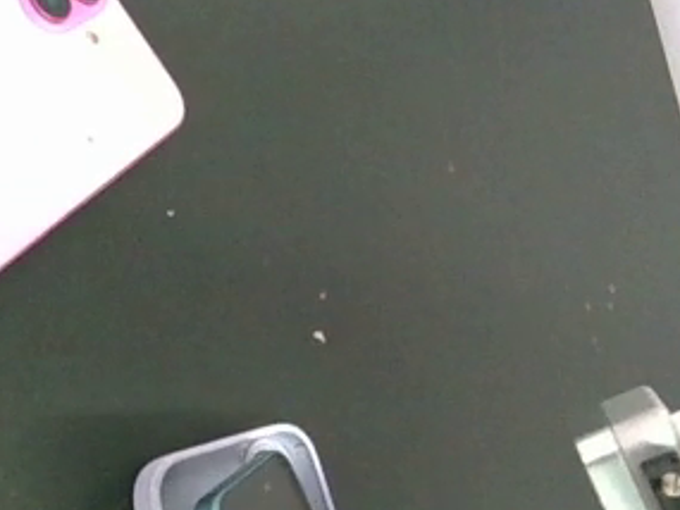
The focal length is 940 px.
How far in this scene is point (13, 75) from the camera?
0.279 meters

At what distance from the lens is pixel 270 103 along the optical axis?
1.268 ft

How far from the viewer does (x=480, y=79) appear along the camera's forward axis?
1.767 ft

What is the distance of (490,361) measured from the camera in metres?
0.456

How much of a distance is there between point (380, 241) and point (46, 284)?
0.177 meters

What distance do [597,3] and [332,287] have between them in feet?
1.427

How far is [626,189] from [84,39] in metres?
0.445

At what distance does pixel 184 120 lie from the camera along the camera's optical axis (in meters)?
0.344

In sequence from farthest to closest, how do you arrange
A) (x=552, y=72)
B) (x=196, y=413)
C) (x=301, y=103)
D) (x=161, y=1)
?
(x=552, y=72)
(x=301, y=103)
(x=161, y=1)
(x=196, y=413)

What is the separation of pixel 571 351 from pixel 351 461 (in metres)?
0.210

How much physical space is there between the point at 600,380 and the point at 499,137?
147mm

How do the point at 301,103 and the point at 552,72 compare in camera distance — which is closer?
the point at 301,103

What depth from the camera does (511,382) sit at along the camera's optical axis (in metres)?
0.466

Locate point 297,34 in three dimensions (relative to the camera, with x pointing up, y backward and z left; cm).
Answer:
(9.4, -41.7, 2.0)

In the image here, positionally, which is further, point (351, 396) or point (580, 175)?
point (580, 175)

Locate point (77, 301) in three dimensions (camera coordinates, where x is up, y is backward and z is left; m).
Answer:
(-0.014, -0.281, 0.080)

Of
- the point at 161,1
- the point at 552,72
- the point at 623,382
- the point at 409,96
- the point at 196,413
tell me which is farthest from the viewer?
the point at 552,72

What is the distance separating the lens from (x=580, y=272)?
564 mm

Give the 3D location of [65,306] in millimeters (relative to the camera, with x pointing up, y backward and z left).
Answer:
(-15, -278, 83)

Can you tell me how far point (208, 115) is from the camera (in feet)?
1.166

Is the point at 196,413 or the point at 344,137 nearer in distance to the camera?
the point at 196,413

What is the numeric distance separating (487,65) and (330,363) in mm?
254

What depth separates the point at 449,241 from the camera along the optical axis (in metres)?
0.462
